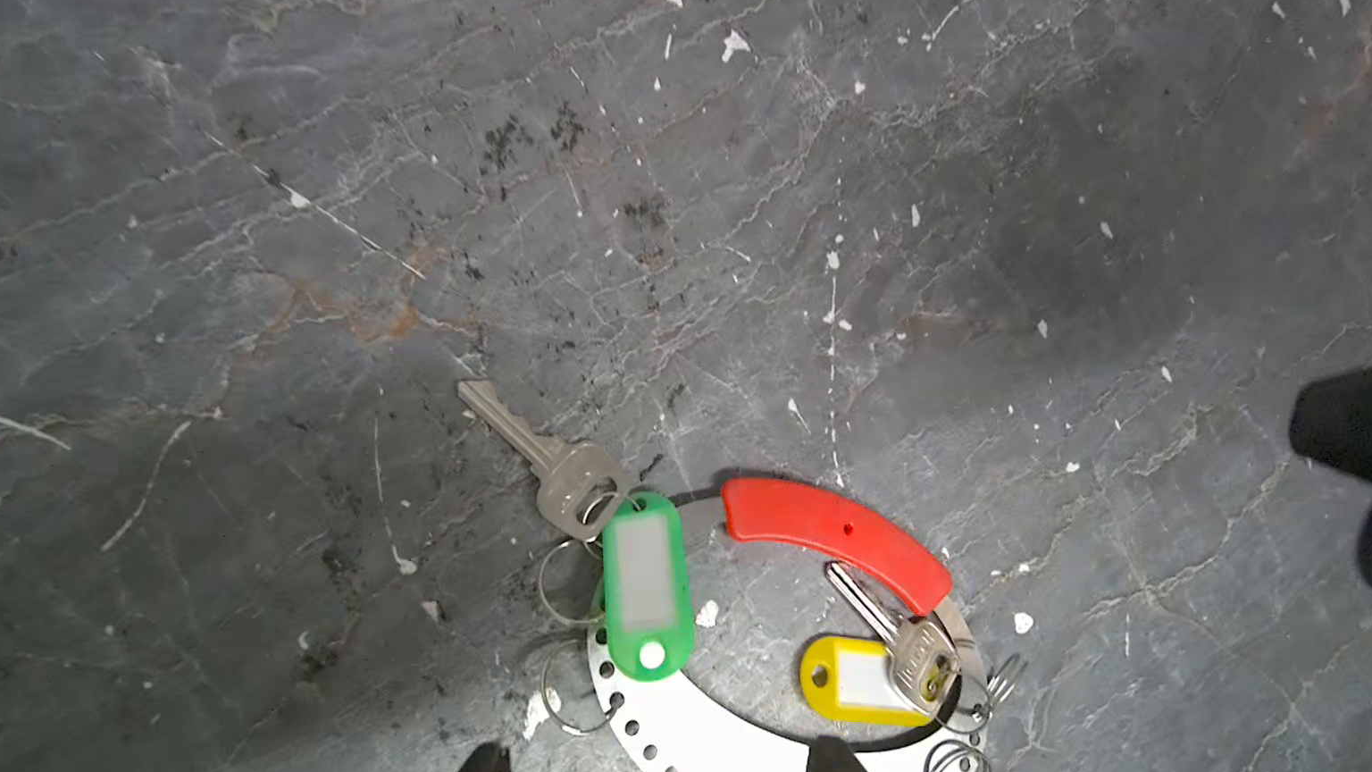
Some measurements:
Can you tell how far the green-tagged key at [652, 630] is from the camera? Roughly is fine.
It's 15 centimeters away.
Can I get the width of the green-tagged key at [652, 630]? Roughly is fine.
I'd put it at 2 centimeters.
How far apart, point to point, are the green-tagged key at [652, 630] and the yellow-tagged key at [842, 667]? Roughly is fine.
Estimated: 7 centimeters.
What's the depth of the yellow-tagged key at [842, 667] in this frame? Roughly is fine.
The yellow-tagged key at [842, 667] sits about 18 centimeters away.
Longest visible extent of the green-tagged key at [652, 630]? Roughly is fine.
Roughly 5 centimeters at its longest.
